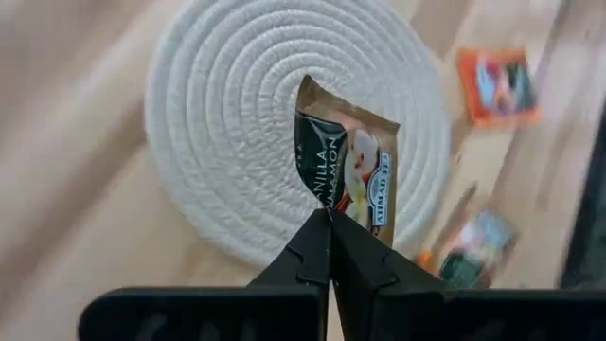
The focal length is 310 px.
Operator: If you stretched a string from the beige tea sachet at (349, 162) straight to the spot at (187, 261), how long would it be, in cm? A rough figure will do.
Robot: I get 10 cm.
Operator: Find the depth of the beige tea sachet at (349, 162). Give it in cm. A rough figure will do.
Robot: About 11 cm.
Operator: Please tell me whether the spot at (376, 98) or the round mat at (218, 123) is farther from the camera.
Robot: That would be the spot at (376, 98).
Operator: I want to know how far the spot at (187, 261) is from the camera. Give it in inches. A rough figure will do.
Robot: 6 in.
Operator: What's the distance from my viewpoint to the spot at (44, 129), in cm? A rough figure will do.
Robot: Somewhere near 14 cm.
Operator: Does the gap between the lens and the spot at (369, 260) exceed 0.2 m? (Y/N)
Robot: N
